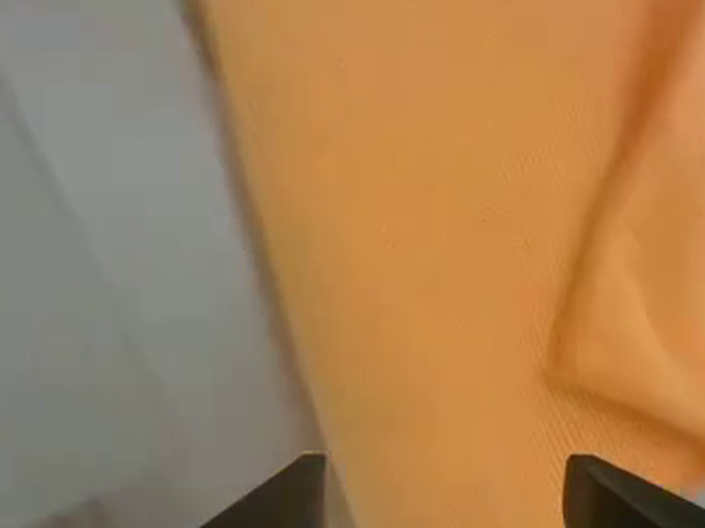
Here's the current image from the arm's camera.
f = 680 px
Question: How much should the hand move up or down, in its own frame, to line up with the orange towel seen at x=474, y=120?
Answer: up 0.052 meters

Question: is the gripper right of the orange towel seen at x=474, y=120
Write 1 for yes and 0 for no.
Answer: 0

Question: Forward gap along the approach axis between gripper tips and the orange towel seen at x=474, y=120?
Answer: 0.106 meters

